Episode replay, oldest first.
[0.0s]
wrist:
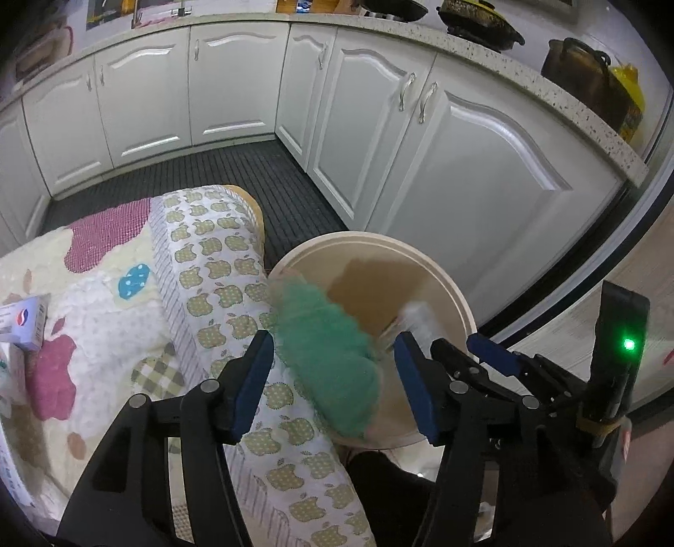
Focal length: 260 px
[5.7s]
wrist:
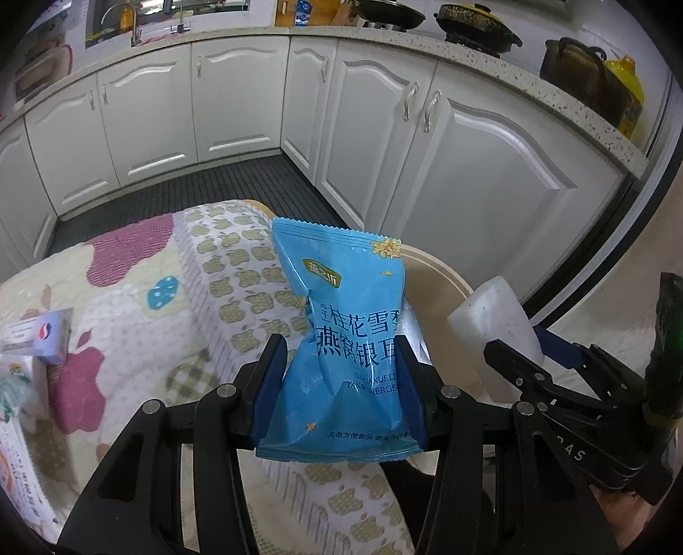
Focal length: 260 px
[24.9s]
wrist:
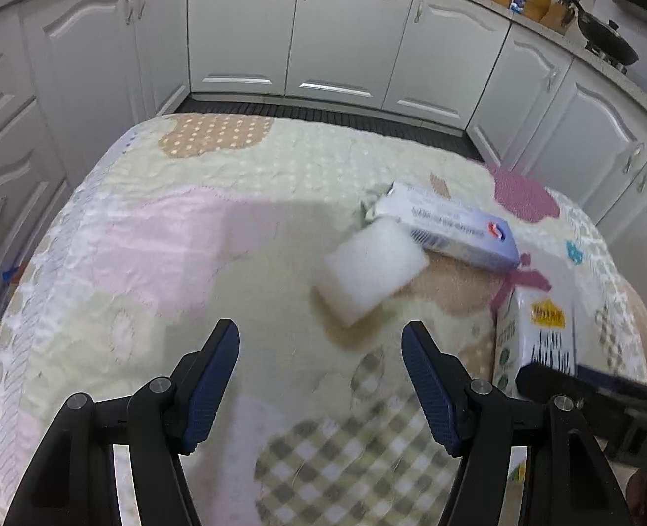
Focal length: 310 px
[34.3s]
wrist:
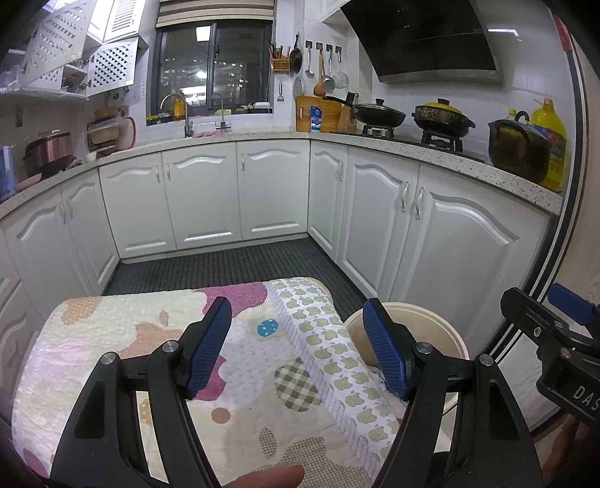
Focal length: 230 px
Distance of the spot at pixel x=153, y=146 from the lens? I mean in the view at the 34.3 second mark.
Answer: ~105.6 cm
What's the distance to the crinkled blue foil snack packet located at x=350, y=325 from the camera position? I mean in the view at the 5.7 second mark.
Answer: ~11.4 cm
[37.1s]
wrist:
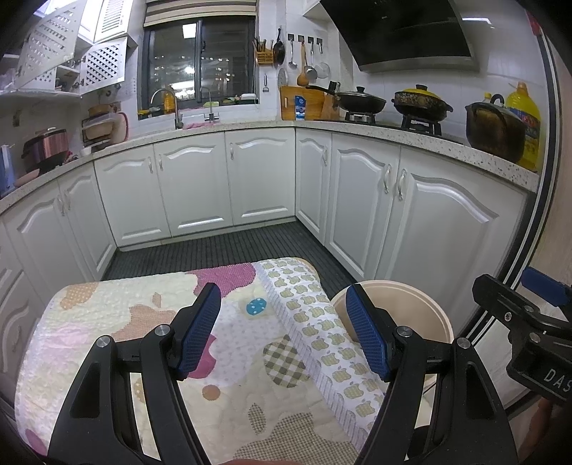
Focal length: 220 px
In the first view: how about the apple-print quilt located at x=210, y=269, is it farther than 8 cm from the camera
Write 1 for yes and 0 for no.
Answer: 1
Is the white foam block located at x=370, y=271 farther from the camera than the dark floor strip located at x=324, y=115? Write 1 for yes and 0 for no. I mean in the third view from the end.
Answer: 0
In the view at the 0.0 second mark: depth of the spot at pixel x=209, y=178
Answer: ~103.3 cm
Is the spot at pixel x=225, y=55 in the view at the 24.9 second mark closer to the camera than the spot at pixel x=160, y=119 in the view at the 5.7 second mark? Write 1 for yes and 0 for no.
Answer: 0
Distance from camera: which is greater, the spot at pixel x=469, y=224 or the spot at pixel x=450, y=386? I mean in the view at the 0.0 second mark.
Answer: the spot at pixel x=469, y=224
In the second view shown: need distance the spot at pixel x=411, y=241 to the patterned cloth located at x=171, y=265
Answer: ~62.4 cm
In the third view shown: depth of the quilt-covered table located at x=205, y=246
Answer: ~18.4 cm
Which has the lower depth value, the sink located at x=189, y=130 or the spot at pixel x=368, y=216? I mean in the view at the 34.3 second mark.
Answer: the spot at pixel x=368, y=216
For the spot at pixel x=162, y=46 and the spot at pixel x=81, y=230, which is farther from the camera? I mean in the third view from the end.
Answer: the spot at pixel x=162, y=46
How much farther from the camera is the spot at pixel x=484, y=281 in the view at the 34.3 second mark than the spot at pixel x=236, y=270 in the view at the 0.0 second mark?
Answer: 26.5 cm
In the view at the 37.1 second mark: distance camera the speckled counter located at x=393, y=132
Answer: ~58.9 cm
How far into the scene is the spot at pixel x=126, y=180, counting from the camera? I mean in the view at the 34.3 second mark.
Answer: ~108.0 cm
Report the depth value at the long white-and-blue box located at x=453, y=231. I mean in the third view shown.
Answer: ~19.0 cm
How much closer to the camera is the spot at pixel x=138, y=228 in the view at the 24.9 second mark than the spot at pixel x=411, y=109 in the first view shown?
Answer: 31.7 cm
